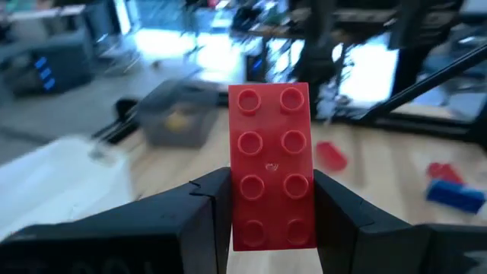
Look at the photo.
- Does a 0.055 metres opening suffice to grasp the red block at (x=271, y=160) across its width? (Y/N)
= Y.
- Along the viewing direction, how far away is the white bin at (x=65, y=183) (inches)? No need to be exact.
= 15
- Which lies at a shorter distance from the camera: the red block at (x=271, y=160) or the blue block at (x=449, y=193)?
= red block
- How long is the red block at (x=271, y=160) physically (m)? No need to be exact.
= 0.06
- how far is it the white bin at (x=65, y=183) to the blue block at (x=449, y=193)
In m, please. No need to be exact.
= 0.60
